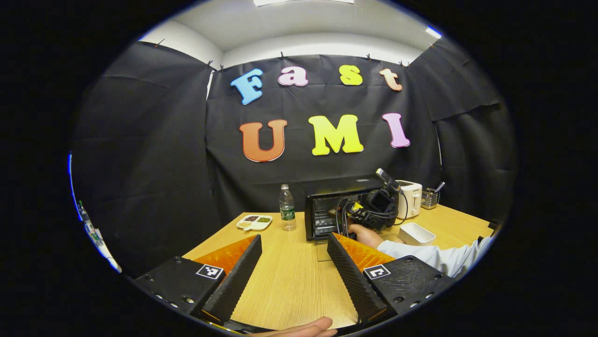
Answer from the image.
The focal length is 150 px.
(1) How far away does the wooden table near (289, 280) sit from the point where this was shot? Measure in mm.
Solution: 266mm.
(2) How far does the camera sit from the white toaster near (411, 199)? Measure in mm.
Solution: 459mm.
(3) Quick one: the point at (260, 77) nearer the lens than the point at (183, 150)? Yes or no?
Solution: No.
(4) How far does the point at (248, 206) lie from the point of view of this shot? Measure in mm.
Solution: 900mm.
